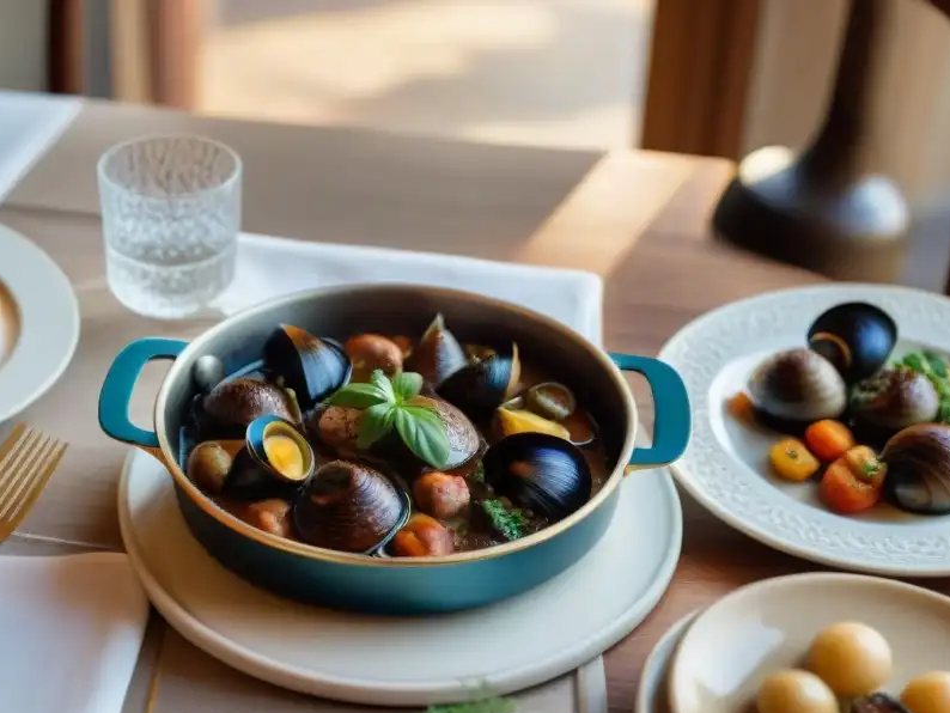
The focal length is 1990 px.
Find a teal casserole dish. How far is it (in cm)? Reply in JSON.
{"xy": [397, 480], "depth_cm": 94.0}
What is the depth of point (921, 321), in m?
1.14
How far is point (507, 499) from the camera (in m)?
0.94
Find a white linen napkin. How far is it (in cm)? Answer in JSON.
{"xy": [407, 266], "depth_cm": 121.2}
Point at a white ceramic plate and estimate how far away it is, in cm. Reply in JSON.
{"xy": [403, 641], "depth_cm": 92.0}
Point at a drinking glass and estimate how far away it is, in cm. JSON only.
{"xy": [170, 221], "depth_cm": 118.4}
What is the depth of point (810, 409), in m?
1.04
